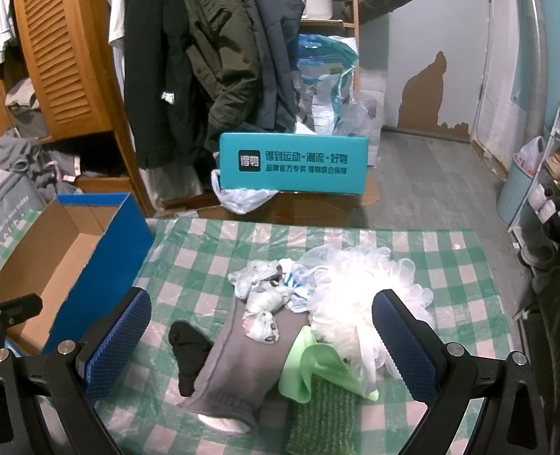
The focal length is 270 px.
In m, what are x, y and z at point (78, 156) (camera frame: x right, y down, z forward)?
(-0.915, -0.317, 0.937)

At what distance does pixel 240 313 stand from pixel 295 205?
1.269 ft

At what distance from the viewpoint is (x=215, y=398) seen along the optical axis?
22.6 centimetres

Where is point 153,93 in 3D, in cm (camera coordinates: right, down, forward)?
(-32.6, -34.7, 57.9)

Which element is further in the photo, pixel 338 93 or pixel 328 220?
pixel 328 220

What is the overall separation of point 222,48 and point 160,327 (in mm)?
583

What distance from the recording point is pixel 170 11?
1.543ft

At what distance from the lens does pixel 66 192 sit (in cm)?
86.1

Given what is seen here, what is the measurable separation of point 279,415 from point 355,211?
88.4cm

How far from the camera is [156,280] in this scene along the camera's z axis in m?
0.38

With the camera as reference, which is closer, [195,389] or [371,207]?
[195,389]

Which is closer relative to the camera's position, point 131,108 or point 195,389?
point 195,389

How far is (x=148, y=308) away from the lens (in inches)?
3.79

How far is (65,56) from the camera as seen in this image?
1.725ft

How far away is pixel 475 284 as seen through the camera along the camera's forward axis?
1.147ft

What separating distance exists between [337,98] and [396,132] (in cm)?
121.0

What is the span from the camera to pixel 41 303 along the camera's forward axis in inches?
5.60

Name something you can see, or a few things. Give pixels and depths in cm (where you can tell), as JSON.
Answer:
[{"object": "light green cloth", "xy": [314, 366], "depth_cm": 26.2}, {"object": "grey sock", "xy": [229, 370], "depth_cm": 25.7}, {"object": "white mesh sponge", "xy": [359, 282]}, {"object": "black sock", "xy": [186, 352], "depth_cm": 28.6}]
